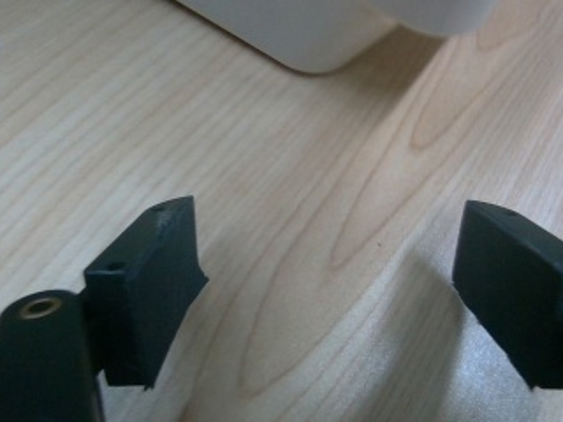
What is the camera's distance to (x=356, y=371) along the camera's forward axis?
93 mm

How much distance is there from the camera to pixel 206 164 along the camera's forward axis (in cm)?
11.9

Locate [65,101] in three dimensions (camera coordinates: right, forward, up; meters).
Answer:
(-0.073, 0.130, 0.037)

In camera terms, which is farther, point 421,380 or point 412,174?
point 412,174

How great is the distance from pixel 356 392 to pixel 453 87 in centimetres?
10.9

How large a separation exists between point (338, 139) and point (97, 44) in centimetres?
9.7

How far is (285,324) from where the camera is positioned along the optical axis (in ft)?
0.320

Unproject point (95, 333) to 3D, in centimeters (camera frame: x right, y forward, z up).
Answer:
(-3.1, 6.4, -2.0)

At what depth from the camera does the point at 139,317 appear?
0.064 metres

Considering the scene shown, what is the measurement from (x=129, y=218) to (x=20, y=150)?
4.5cm

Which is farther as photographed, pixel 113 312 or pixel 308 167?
pixel 308 167

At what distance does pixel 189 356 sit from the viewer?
94 millimetres

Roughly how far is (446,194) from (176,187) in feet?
0.269

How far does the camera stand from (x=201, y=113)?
0.128 meters

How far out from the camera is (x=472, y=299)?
85 millimetres

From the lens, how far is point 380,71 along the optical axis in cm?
13.8
